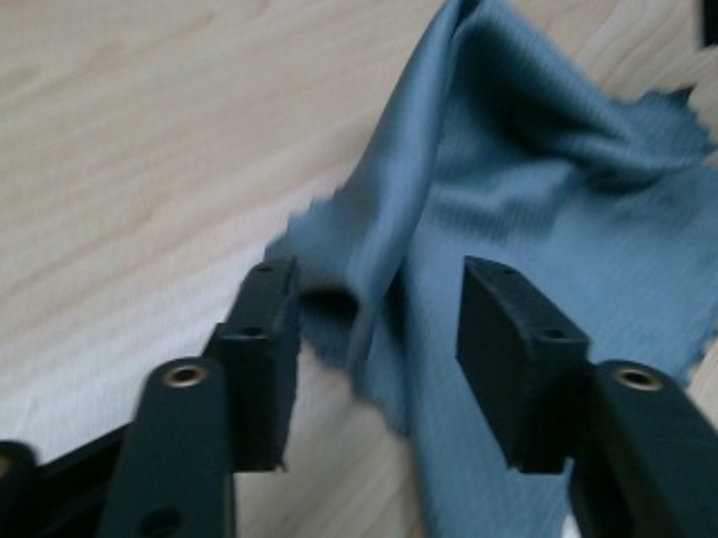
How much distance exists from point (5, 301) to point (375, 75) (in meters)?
0.171

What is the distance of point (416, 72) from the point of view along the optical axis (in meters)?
0.135

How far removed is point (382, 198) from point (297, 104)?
0.104m

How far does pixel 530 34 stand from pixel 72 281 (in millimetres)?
162

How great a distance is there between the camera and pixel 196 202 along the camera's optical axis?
0.536ft

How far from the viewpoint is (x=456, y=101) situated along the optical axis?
174 mm

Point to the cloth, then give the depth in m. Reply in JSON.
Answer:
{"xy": [530, 191], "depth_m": 0.175}

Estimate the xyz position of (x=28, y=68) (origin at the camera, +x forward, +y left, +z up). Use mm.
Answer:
(188, 135, 82)

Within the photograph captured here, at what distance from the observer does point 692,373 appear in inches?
6.17

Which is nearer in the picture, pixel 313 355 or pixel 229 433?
pixel 229 433

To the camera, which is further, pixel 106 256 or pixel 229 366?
pixel 106 256

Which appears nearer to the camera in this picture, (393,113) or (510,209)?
(393,113)

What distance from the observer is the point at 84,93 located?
18.5 cm

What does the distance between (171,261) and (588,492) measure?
0.125 metres

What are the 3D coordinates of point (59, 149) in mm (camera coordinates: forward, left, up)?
(167, 108, 43)

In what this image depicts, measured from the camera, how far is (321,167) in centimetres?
18.3

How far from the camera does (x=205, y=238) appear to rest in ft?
0.511

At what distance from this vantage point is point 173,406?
0.060 meters
